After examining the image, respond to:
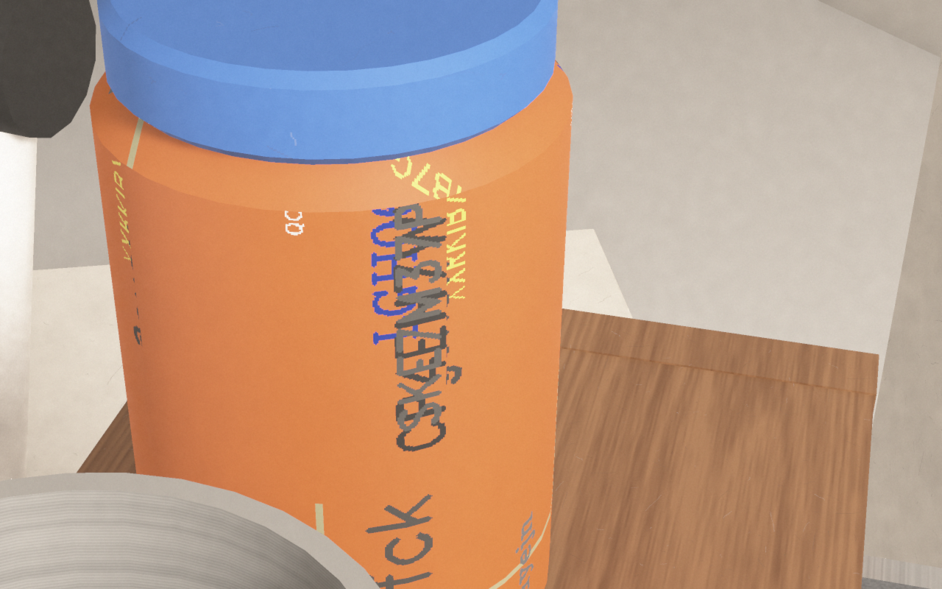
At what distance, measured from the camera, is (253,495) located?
26.9 centimetres

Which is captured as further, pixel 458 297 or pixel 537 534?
pixel 537 534

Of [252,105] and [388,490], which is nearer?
[252,105]

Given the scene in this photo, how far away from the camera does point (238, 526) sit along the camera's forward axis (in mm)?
175

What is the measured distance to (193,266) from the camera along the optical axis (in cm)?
24.8

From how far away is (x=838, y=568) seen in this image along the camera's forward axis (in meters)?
0.333

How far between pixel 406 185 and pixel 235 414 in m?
0.049

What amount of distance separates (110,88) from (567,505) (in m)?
0.140

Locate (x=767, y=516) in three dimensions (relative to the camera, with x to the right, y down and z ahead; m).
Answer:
(0.063, 0.047, 0.346)

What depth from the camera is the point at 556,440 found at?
1.203ft

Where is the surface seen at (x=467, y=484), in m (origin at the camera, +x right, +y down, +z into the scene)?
(-0.001, 0.032, 0.275)

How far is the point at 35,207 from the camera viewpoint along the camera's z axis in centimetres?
308.9

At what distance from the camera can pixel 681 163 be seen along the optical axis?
3263mm

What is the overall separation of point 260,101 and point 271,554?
80mm

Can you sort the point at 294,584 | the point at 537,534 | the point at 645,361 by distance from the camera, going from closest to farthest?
the point at 294,584 → the point at 537,534 → the point at 645,361

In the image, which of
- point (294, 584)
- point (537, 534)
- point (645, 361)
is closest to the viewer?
point (294, 584)

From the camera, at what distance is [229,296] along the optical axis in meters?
0.248

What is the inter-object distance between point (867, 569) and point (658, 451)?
6.7cm

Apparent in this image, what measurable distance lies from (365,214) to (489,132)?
0.024 meters

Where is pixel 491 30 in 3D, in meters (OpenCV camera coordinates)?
(0.003, -0.039, 0.243)

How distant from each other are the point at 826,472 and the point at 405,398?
135mm

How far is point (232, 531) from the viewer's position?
0.578 ft
